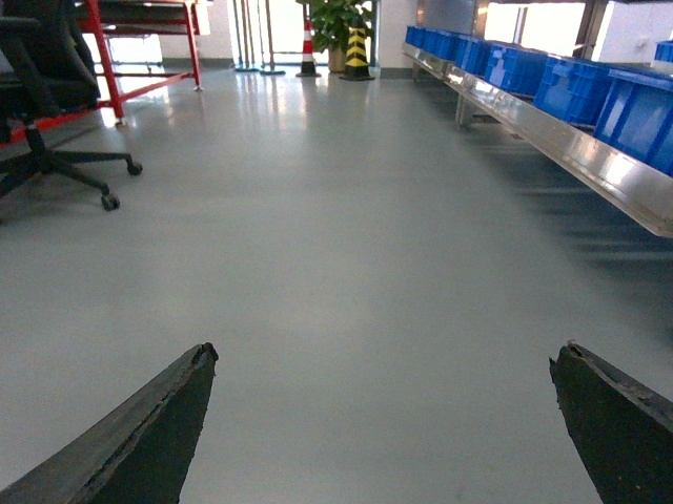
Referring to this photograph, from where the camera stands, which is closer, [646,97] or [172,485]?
[172,485]

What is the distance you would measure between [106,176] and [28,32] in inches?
26.32

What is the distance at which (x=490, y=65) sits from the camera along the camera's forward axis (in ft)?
5.70

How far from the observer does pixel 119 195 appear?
168.1 cm

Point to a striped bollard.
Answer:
(359, 47)

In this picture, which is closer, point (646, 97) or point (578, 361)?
point (578, 361)

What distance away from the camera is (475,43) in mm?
1929

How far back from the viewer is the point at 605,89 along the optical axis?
114.4 cm

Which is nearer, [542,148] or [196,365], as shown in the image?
[196,365]

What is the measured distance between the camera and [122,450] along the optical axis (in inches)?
2.74

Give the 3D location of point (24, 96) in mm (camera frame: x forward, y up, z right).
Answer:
(1320, 522, -1001)

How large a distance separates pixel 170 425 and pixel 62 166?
187.1 centimetres

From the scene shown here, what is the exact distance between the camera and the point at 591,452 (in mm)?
86

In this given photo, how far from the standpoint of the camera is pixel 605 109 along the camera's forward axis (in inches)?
40.28

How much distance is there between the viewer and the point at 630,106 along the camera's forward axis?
3.099 feet

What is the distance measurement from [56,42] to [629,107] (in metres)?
1.69

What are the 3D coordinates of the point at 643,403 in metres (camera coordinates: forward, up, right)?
(0.075, -0.026, 0.054)

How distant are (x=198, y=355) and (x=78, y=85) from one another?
1.75m

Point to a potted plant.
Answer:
(333, 21)
